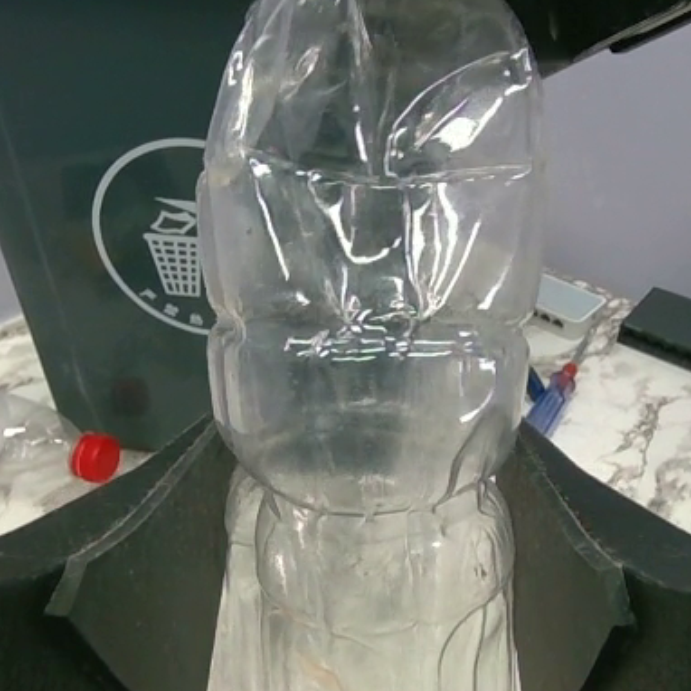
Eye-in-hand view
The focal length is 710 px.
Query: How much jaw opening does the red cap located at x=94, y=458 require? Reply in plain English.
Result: The estimated width of the red cap located at x=94, y=458 is 30 mm.
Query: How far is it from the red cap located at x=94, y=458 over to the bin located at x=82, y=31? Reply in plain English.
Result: The red cap located at x=94, y=458 and the bin located at x=82, y=31 are 271 mm apart.
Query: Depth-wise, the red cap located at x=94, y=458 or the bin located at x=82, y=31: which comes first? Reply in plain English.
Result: In the depth comparison of the red cap located at x=94, y=458 and the bin located at x=82, y=31, the closer one is the bin.
